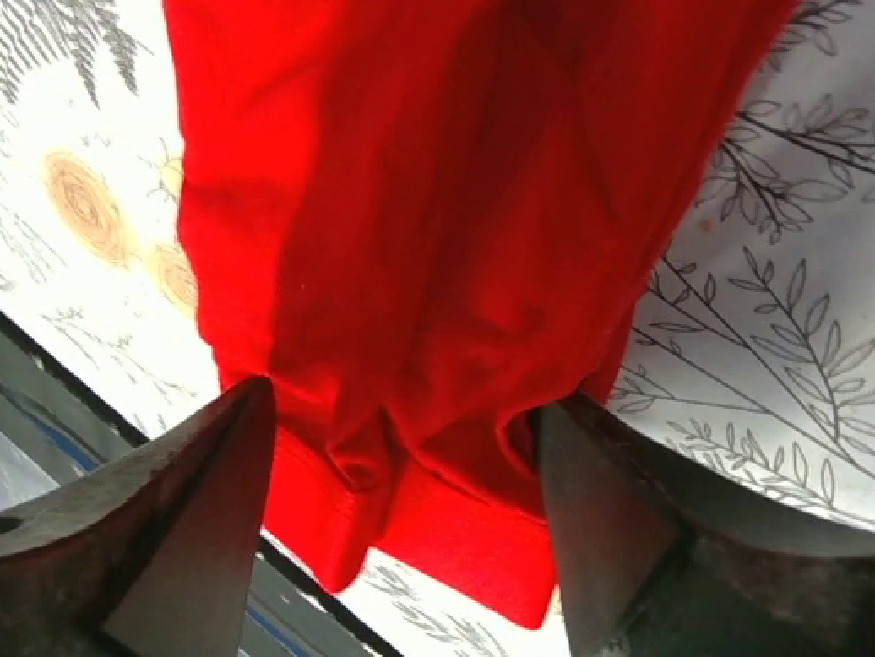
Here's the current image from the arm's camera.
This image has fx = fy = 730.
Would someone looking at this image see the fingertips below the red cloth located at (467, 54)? yes
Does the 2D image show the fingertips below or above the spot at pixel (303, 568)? above
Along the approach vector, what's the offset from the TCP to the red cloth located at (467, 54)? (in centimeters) 1.0cm
